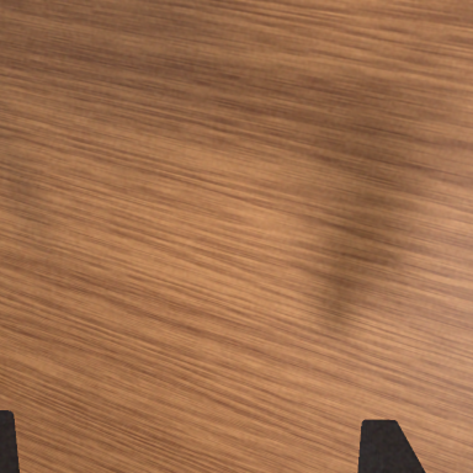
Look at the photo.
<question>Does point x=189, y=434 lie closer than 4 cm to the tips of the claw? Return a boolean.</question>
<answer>False</answer>
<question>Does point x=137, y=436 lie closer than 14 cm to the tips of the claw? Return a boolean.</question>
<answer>True</answer>
